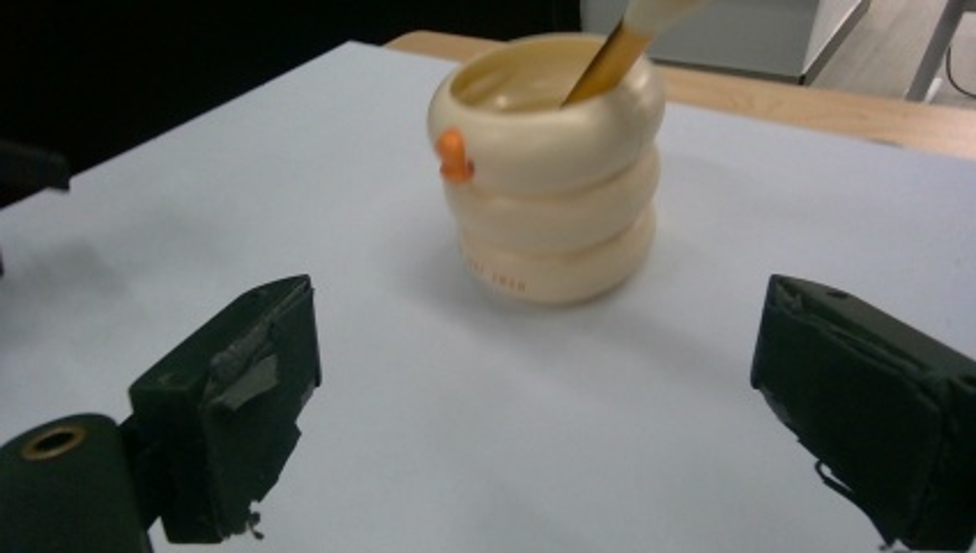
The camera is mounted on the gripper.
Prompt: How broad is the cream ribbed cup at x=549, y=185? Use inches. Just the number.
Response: 3.7

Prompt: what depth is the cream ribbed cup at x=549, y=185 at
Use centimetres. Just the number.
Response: 19.3

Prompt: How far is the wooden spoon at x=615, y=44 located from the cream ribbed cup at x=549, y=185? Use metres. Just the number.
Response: 0.054

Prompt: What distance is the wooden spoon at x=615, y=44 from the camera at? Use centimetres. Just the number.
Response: 17.2

